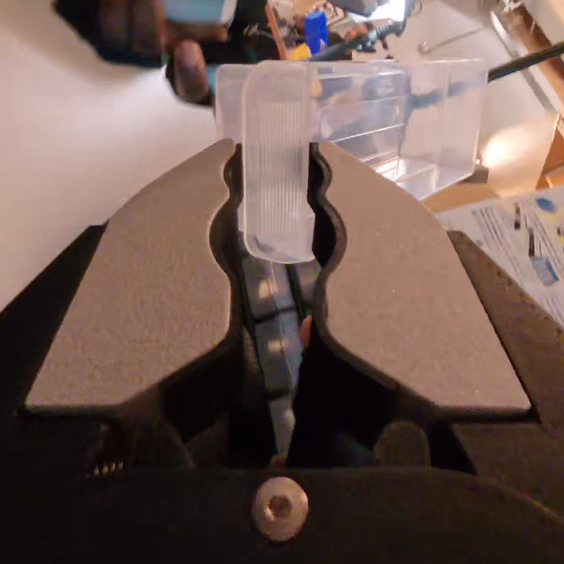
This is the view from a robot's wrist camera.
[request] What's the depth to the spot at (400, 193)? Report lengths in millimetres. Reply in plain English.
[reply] The camera is 103 mm from the spot at (400, 193).
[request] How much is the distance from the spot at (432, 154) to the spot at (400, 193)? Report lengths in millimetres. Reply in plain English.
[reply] About 89 mm.
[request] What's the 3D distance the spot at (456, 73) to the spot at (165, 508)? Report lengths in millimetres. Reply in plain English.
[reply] Best guess: 177 mm.
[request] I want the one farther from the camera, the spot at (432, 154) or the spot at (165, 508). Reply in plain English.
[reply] My answer is the spot at (432, 154).
